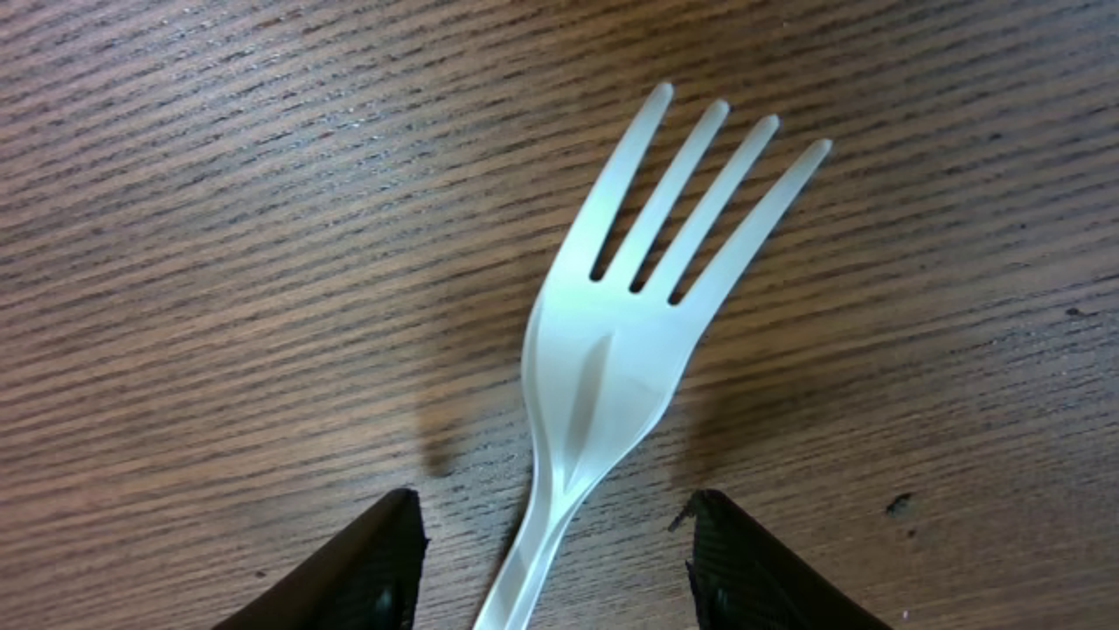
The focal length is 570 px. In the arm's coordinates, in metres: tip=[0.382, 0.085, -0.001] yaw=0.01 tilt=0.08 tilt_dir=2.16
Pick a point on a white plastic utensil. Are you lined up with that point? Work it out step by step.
White plastic utensil: pixel (612, 340)
Where the gripper would land: (556, 490)
Error right in the picture: about 0.008 m
Error up in the picture: about 0.029 m
Picture right, in the arm's axes = (cos(yaw), sin(yaw)) = (cos(0.01), sin(0.01)) = (1.000, 0.010)
Picture up, in the arm's axes = (-sin(yaw), cos(yaw)) = (-0.010, 1.000)
Move = error right * picture right + error up * picture up = 0.008 * (1.000, 0.010) + 0.029 * (-0.010, 1.000) = (0.008, 0.029) m
Target = tip + move = (0.382, 0.085) + (0.008, 0.029) = (0.390, 0.114) m
Distance to move = sqrt(0.008^2 + 0.029^2) = 0.030 m
Lined up (within 0.02 m)? 0.030 >= 0.02, so no
